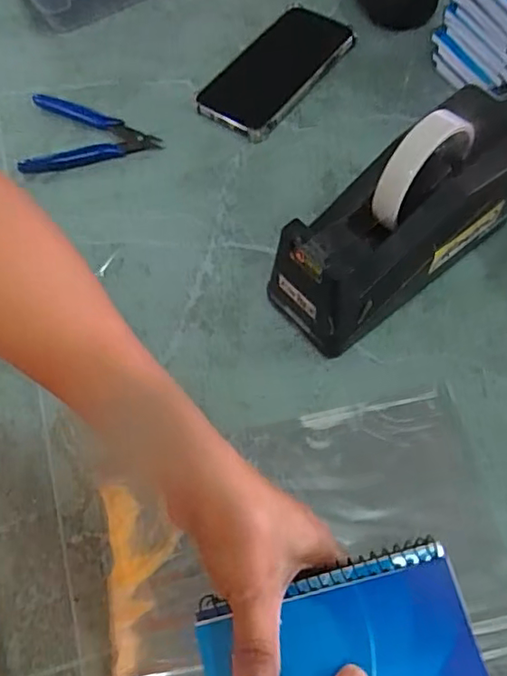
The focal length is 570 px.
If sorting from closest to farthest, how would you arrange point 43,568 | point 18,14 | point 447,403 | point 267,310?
point 43,568 → point 447,403 → point 267,310 → point 18,14

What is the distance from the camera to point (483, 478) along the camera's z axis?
1.250ft

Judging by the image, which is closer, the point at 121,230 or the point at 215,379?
the point at 215,379

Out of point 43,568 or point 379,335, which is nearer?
point 43,568

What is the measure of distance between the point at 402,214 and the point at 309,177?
0.151m

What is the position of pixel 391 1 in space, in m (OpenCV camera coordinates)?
(0.147, -0.353, 0.620)

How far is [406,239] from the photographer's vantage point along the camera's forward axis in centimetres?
38.9

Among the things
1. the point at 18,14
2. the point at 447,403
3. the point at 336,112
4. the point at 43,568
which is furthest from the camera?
the point at 18,14

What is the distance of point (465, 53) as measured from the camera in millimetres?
552

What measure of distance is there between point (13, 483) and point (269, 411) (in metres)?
0.183

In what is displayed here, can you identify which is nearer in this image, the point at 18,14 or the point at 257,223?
the point at 257,223

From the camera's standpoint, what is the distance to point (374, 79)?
58.4 centimetres

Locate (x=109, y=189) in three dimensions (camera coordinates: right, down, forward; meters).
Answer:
(-0.126, -0.130, 0.520)

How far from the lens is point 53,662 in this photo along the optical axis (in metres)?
0.339

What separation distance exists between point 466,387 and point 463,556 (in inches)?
4.73

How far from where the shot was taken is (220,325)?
1.475 feet

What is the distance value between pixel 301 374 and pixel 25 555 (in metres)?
0.223

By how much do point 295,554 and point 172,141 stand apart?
396mm

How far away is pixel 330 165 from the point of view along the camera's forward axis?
52.9 centimetres

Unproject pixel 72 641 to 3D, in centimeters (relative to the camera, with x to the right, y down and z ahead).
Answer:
(-11.0, 18.7, 34.5)

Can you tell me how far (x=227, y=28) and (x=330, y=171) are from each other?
0.226m

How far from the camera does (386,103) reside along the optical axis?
1.859ft

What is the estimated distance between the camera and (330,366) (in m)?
0.426
